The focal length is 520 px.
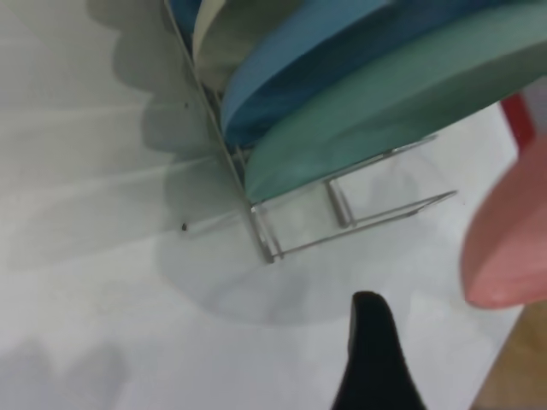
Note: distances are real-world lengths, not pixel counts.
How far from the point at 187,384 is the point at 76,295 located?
7.2 centimetres

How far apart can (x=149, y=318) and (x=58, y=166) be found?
0.276 feet

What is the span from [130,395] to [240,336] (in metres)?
0.067

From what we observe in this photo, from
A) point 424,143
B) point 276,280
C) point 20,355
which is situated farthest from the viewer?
point 424,143

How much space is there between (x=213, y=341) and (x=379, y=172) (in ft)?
0.625

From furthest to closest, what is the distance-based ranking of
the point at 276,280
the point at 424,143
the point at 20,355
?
the point at 424,143 → the point at 276,280 → the point at 20,355

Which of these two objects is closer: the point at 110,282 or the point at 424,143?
the point at 110,282

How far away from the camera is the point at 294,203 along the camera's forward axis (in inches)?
13.22

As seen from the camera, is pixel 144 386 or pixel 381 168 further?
pixel 381 168

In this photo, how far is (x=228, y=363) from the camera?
0.922ft

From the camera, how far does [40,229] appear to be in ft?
0.770

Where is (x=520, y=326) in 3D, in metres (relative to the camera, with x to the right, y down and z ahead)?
(0.224, 0.108, 0.492)

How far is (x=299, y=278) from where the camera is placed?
12.81 inches

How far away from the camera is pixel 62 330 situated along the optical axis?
0.759 ft

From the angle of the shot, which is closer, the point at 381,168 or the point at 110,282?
the point at 110,282

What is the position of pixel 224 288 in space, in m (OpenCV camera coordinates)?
(-0.030, 0.043, 0.289)

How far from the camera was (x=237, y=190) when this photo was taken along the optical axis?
1.011 feet

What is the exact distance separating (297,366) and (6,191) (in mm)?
182

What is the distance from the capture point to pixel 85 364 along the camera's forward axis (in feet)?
0.770

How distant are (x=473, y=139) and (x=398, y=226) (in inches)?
6.26

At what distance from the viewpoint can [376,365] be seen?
0.093 metres

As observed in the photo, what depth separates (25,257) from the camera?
8.98 inches

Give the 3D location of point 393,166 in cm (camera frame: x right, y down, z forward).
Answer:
(9.0, -3.6, 41.1)
